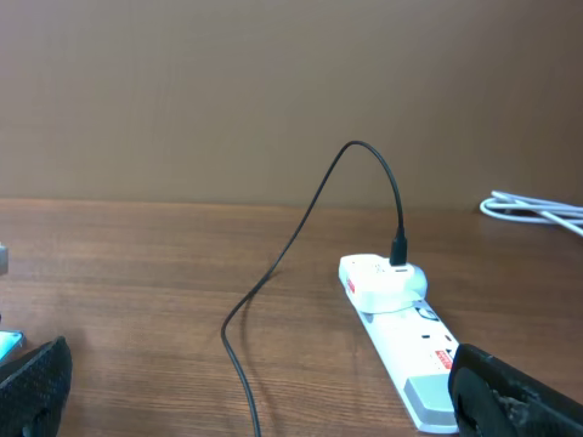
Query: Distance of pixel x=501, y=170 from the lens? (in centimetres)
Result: The camera is 63.7cm from pixel x=501, y=170.
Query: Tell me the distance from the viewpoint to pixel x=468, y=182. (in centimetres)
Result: Looks like 64.5cm.
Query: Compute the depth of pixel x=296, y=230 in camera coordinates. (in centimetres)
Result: 56.2cm or so.
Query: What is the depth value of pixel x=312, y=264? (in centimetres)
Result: Estimated at 48.6cm.
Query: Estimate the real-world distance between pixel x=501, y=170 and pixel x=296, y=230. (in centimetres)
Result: roughly 33.9cm
